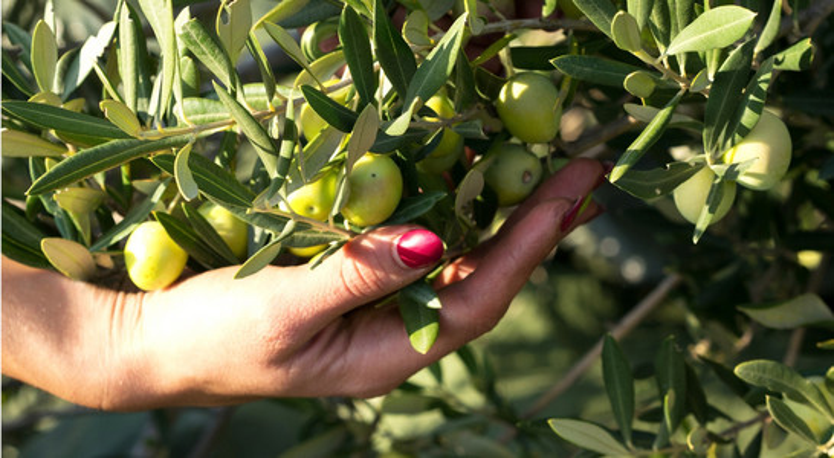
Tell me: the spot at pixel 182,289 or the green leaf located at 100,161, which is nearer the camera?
Pretty sure it's the green leaf located at 100,161.
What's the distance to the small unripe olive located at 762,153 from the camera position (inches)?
17.2 inches, roughly.
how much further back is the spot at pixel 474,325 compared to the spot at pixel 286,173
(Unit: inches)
3.5 inches.
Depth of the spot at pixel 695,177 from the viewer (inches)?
17.8 inches.
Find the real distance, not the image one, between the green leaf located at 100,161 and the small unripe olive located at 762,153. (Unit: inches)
Around 8.2 inches.
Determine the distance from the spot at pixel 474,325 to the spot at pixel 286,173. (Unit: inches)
I get 4.7 inches.
